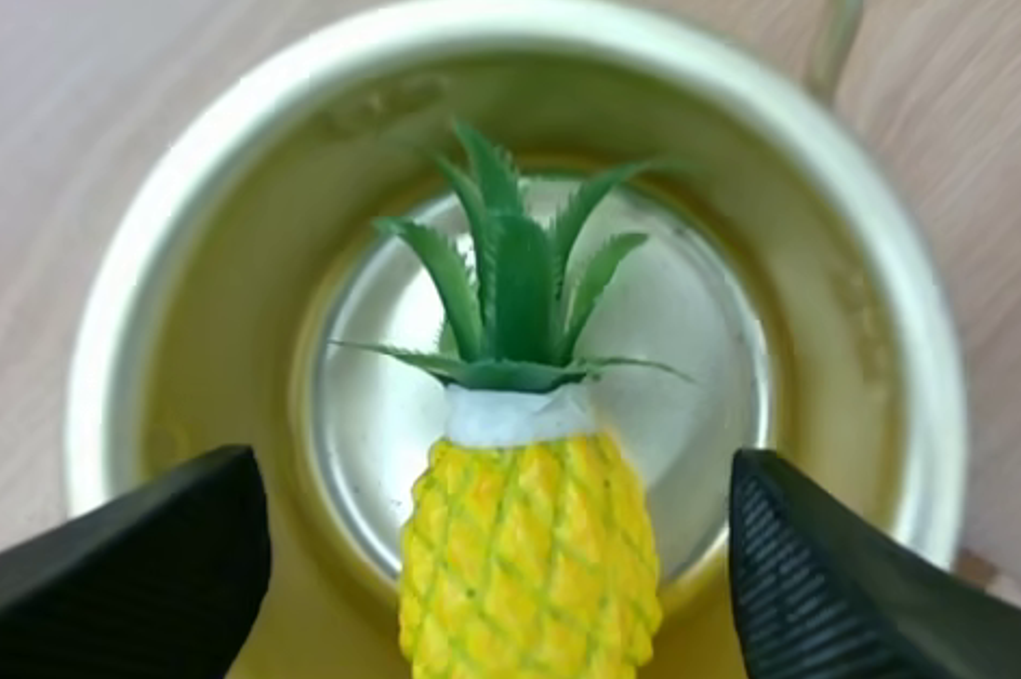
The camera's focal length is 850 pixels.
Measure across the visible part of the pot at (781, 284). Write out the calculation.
Actual span ≈ 16.0 cm
Opposite edges: (68, 464), (926, 256)
Apparent span = sqrt((926 - 68)^2 + (464 - 256)^2) = 883 px
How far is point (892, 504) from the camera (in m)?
0.153
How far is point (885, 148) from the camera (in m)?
0.230
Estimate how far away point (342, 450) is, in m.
0.219
